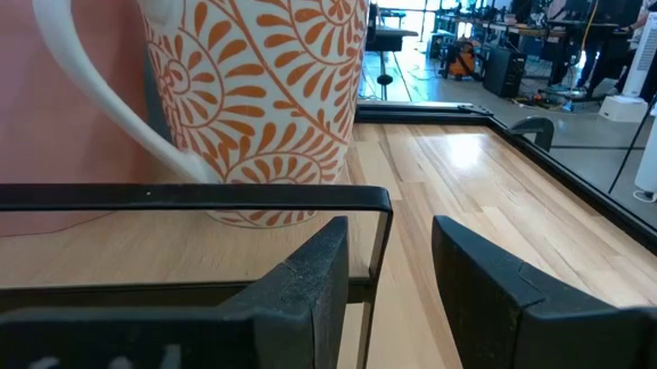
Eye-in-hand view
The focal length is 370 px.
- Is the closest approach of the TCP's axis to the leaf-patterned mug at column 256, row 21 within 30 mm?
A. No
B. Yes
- A
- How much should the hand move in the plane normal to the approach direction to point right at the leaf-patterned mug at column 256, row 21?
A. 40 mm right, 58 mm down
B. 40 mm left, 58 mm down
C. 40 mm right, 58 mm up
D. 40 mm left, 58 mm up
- D
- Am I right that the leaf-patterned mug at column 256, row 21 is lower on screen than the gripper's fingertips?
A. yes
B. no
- B
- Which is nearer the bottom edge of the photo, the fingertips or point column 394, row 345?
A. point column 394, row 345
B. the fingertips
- A
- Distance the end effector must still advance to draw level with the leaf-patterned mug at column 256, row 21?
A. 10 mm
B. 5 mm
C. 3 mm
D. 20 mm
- D
